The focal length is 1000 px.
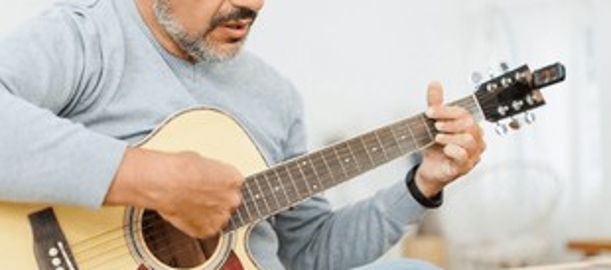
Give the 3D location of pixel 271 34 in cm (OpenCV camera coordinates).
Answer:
(-17, -52, 514)

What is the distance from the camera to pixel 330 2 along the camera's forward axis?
211 inches

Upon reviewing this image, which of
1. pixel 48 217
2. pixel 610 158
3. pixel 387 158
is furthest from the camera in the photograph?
pixel 610 158

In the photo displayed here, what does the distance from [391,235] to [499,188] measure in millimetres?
4222

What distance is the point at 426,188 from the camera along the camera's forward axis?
118cm

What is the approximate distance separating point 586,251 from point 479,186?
109 cm

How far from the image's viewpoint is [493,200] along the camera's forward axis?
536 cm

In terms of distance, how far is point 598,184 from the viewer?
16.5 ft

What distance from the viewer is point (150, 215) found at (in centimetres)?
100

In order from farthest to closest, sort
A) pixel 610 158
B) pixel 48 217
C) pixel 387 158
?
pixel 610 158 > pixel 387 158 > pixel 48 217

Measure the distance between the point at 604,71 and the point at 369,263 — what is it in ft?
13.1

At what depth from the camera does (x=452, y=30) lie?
5751 mm

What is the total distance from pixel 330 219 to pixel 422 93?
170 inches

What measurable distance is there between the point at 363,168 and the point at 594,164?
4192 mm

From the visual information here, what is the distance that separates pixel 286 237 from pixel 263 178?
1.01ft

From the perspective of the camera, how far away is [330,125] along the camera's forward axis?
527 centimetres

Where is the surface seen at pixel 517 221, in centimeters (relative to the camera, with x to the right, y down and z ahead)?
(112, 46, 522)

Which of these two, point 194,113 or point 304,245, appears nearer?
point 194,113

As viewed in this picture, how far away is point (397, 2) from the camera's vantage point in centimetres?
559

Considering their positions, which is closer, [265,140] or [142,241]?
[142,241]

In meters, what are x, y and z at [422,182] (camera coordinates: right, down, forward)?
(0.14, 0.06, 1.18)

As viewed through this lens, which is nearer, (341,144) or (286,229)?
(341,144)

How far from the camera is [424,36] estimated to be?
5.66m
